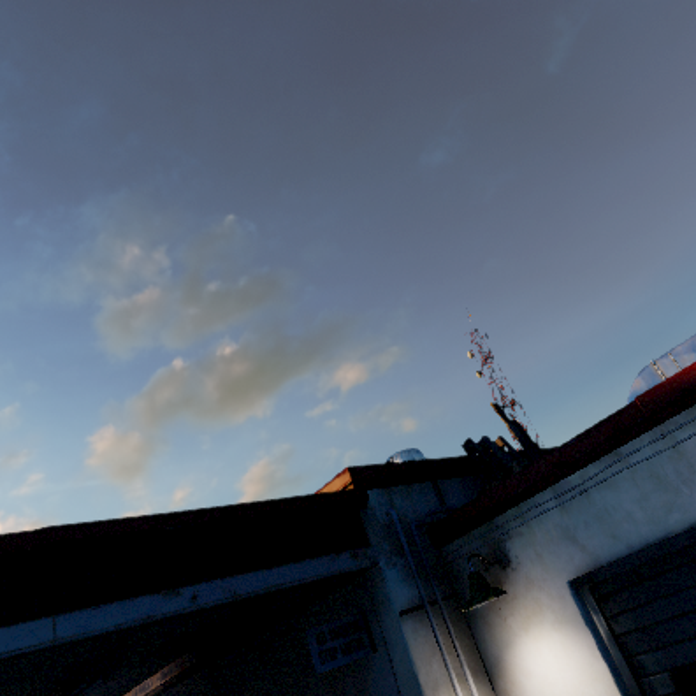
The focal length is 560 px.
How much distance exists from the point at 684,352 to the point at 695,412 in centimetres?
145

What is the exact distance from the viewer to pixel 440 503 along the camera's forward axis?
6929 millimetres

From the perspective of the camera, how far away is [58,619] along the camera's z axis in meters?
4.19

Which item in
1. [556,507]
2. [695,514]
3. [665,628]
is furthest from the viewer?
[556,507]

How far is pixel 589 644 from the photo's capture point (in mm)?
5053

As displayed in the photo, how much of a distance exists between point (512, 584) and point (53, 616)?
407 cm

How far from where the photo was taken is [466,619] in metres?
6.14

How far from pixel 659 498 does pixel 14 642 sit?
4.93m

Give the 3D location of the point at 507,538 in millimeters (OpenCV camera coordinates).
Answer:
(1653, 1954, 5793)

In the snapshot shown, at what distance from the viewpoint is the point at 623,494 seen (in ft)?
16.0

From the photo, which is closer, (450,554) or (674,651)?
(674,651)

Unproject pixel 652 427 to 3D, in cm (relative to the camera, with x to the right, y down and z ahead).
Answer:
(260, 68, 467)

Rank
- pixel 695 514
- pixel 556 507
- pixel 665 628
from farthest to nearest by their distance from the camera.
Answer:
pixel 556 507 → pixel 665 628 → pixel 695 514

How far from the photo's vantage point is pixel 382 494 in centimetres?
651

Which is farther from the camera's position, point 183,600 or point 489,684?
point 489,684

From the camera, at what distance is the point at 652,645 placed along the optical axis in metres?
4.79

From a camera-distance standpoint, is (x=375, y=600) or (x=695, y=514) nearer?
(x=695, y=514)

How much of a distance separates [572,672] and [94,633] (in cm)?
408

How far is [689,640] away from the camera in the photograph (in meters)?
4.57

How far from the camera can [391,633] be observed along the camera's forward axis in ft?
18.9

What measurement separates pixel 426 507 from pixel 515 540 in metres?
1.31

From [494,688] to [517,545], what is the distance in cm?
148

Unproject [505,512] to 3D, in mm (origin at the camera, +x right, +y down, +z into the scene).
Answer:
(1644, 1694, 5816)
